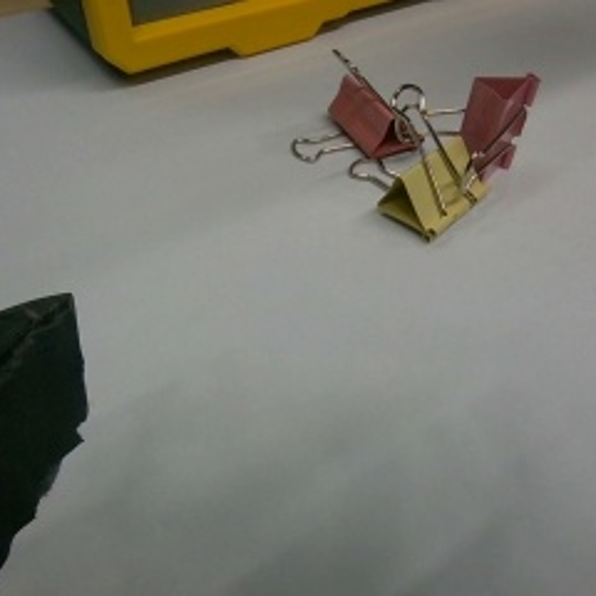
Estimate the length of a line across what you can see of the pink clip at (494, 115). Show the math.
Actual size ≈ 3.7 cm
Edge pixels: (476, 170), (508, 78)
Apparent size = √((508 − 476)² + (170 − 78)²) = 97 px
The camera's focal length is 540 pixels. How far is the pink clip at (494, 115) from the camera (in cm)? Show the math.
Distance = focal length × actual size ÷ apparent size = 540 × 3.7 ÷ 97 = 20.6 cm
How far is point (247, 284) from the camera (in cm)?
19.3
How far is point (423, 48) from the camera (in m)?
0.324
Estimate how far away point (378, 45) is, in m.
0.324
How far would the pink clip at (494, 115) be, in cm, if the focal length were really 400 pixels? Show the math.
Distance = focal length × actual size ÷ apparent size = 400 × 3.7 ÷ 97 = 15.3 cm
